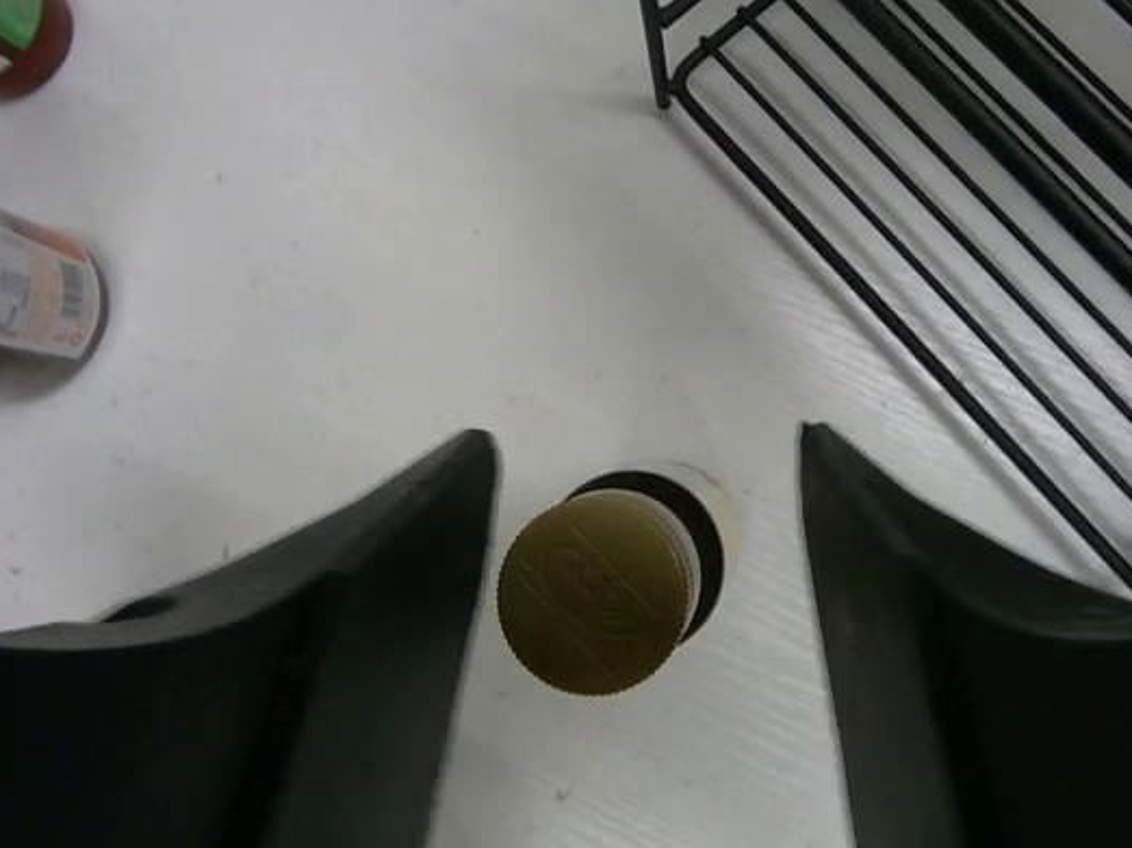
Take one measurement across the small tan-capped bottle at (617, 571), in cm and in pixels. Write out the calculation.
True size ≈ 2.6 cm
Endpoints: (556, 507), (683, 640)
Size in the image = √((683 - 556)² + (640 - 507)²) = 184 px
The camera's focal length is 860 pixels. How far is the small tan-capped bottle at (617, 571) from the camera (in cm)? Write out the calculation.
Depth = focal length · true size / size in the image = 860 · 2.6 / 184 = 12.2 cm
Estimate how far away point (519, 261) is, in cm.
28.8
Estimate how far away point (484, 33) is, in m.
0.303
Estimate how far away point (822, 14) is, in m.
0.296
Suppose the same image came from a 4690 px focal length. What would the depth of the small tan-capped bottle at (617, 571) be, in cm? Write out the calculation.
Depth = focal length · true size / size in the image = 4690 · 2.6 / 184 = 66.3 cm
